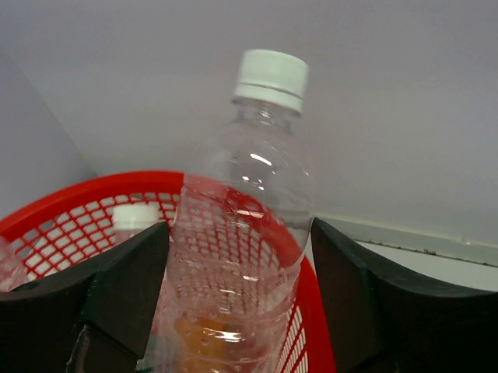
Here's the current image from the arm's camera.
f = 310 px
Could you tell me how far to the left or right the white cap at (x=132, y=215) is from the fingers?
left 77 mm

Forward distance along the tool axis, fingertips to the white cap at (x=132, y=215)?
43 mm

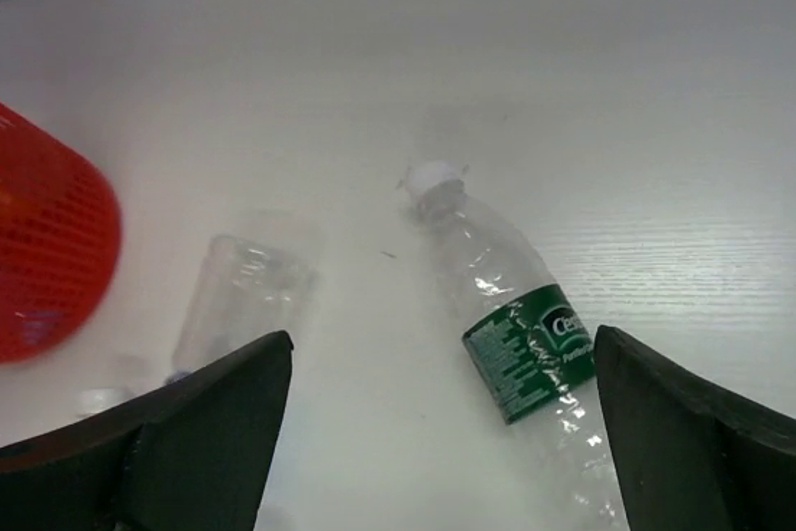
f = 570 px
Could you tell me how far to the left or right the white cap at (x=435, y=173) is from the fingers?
left 10 mm

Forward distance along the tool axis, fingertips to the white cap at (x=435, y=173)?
177 mm

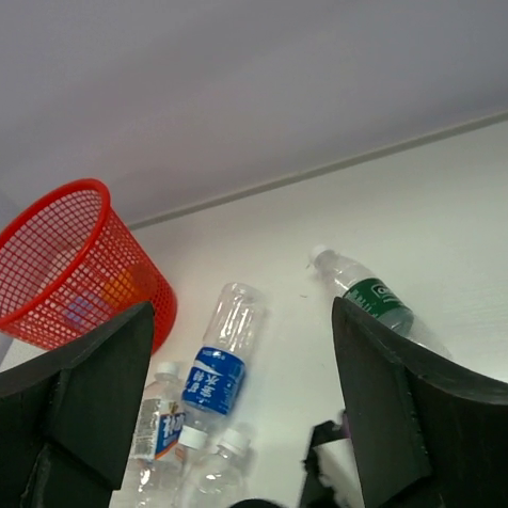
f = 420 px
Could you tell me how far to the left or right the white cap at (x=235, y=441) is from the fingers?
left 18 mm

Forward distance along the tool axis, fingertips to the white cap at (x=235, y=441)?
55 mm

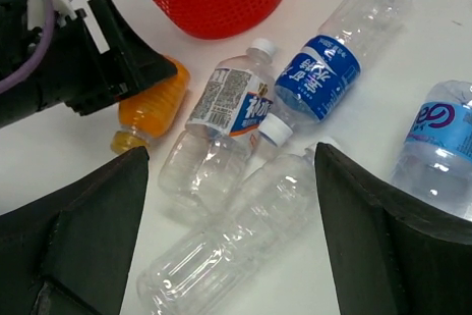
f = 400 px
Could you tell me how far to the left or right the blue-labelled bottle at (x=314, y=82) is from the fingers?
right 71 mm

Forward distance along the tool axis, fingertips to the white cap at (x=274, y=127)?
148 mm

